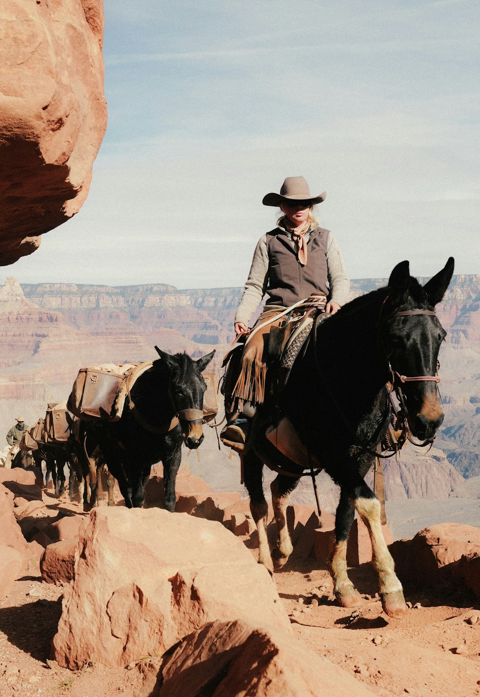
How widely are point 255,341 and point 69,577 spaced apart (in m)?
2.64

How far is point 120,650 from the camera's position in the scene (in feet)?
12.0

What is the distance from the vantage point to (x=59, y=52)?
3936 millimetres

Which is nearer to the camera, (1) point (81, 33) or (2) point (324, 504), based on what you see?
(1) point (81, 33)

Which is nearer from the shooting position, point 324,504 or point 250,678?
point 250,678

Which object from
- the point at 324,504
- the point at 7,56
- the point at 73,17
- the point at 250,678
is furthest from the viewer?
the point at 324,504

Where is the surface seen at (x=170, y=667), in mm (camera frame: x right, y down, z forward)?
(-346, 1581, 3297)

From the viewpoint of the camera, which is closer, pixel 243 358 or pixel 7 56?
pixel 7 56

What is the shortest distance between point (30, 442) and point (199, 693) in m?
22.1

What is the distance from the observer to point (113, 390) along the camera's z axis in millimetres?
8930

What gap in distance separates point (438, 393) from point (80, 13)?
3.53 metres

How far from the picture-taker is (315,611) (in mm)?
5520

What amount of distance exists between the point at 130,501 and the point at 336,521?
11.9 feet

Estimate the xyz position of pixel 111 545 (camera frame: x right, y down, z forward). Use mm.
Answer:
(-773, 1184, 3988)

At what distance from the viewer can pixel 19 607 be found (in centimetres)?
495

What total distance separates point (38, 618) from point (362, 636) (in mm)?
2237

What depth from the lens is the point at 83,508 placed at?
567 inches

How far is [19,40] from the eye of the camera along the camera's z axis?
141 inches

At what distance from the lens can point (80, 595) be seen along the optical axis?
3.83m

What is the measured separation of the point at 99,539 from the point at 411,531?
3331cm

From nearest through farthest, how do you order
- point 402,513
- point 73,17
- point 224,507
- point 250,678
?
point 250,678, point 73,17, point 224,507, point 402,513

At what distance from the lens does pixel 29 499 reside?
1227 cm

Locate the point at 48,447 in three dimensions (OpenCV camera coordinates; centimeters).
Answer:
(-626, 323, 2170)
